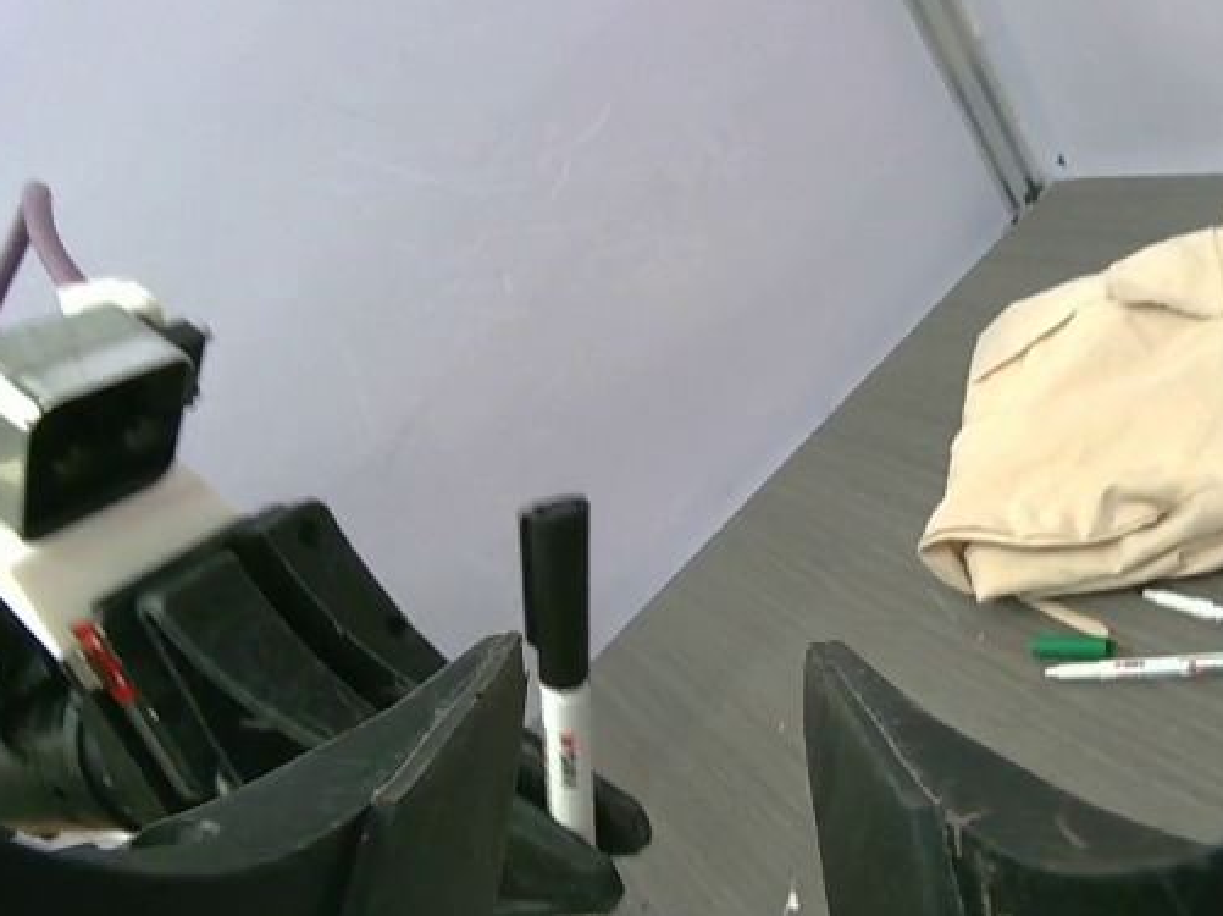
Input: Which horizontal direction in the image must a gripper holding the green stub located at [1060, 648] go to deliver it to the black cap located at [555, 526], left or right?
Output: Left.
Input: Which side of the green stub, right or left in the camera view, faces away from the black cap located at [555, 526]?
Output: Right.
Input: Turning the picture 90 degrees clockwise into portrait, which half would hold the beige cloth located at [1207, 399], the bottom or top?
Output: Bottom.
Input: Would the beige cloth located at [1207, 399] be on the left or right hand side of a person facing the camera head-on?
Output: Left.
